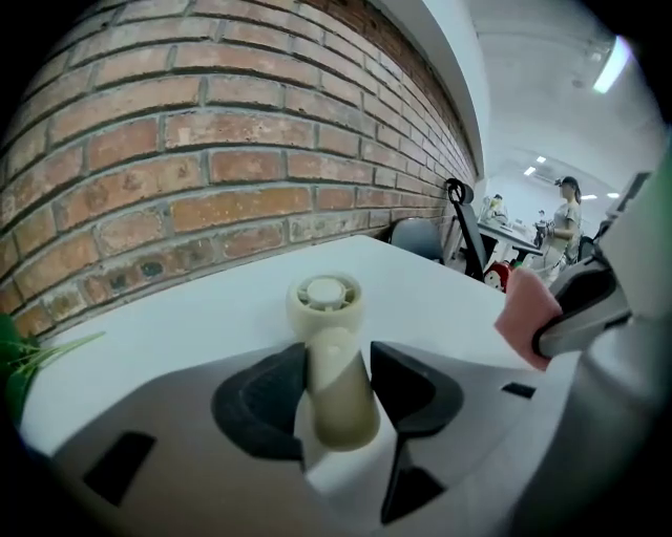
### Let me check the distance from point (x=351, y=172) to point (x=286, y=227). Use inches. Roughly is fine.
8 inches.

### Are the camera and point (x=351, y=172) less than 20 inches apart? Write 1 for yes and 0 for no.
1

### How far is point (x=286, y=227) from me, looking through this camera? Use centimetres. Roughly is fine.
28 centimetres.

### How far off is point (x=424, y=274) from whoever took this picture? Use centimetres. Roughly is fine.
25 centimetres.

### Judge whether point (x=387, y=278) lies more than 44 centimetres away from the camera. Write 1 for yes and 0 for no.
0

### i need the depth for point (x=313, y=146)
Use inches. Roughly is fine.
10 inches.

